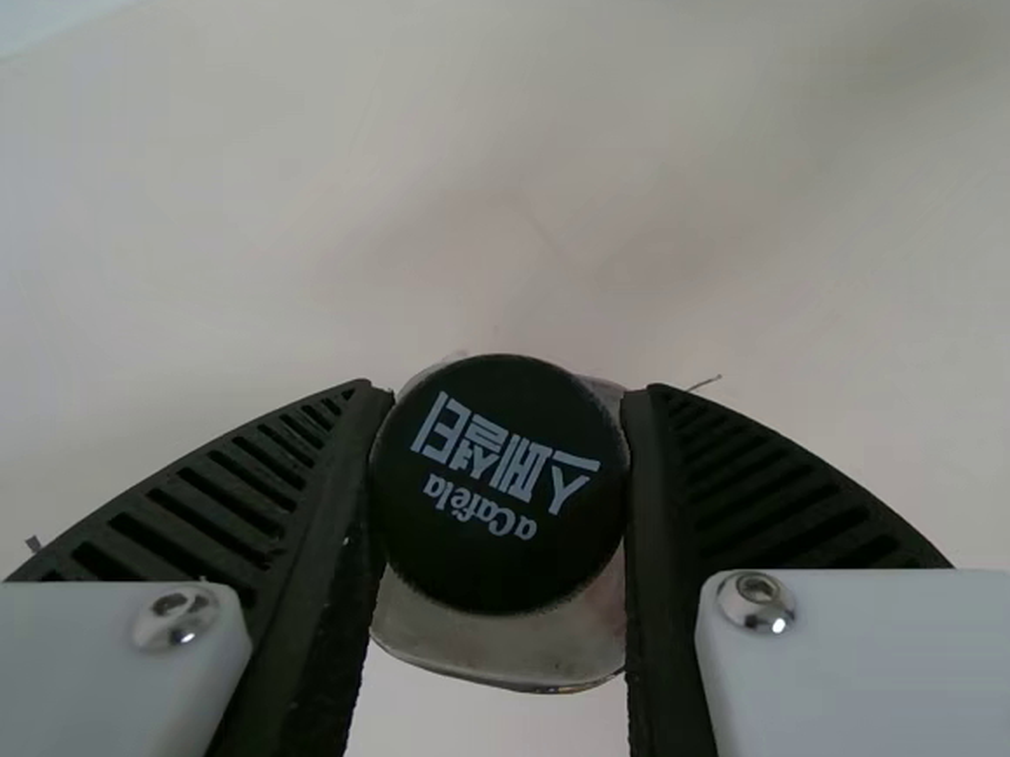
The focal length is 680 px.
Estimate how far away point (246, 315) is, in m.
0.281
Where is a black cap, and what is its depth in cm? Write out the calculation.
Pixel: (497, 458)
Endpoints: (498, 355), (498, 613)
Size in the image = 613 − 355 = 258 px
True size ≈ 3.8 cm
Depth = focal length × true size ÷ size in the image = 680 × 3.8 ÷ 258 = 10.0 cm
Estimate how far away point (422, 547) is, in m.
0.098
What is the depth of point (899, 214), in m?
0.316
